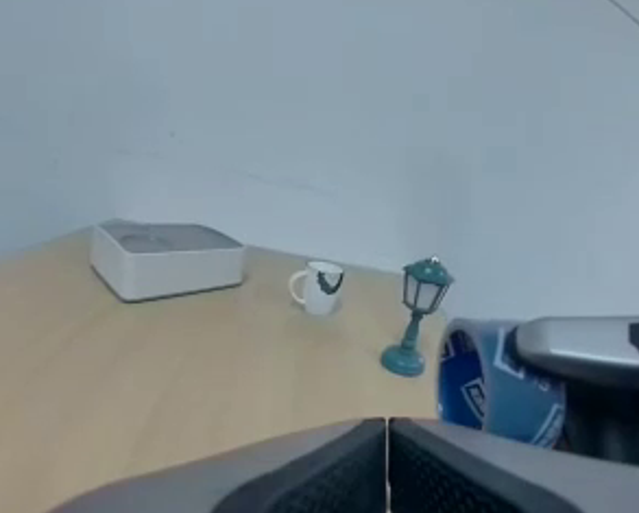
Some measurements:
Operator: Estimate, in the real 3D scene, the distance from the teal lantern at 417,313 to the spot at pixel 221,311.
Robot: Around 34.5 centimeters, point to point.
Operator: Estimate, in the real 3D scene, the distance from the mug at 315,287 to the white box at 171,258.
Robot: Around 26.7 centimeters, point to point.
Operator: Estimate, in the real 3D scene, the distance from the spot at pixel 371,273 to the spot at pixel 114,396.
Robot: Around 79.0 centimeters, point to point.
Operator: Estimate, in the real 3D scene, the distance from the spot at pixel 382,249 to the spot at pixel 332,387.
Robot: Around 67.9 centimeters, point to point.
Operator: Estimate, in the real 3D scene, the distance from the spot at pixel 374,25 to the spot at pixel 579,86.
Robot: Around 80.1 centimeters, point to point.
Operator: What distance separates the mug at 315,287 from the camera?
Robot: It's 63.1 centimeters away.
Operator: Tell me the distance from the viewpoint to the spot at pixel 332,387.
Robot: The depth is 44.1 centimeters.
